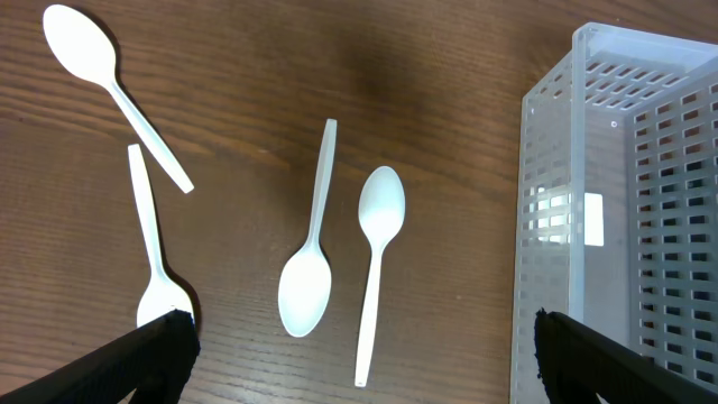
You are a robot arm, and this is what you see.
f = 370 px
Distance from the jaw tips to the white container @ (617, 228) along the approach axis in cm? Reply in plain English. Approx. 20.4 centimeters.
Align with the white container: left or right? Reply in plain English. Confirmed: right.
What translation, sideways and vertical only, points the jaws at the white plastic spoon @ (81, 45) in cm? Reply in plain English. Shift it 21.7 centimeters to the left and 5.9 centimeters up.
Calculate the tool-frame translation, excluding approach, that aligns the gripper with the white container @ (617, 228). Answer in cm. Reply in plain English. To center the white container @ (617, 228) on the tool axis, the gripper moves 22.4 centimeters to the right and 8.7 centimeters down.
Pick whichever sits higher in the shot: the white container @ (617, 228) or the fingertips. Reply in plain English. In the shot, the white container @ (617, 228) appears higher than the fingertips.
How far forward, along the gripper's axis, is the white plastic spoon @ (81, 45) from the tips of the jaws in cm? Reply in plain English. 23.2 centimeters forward.
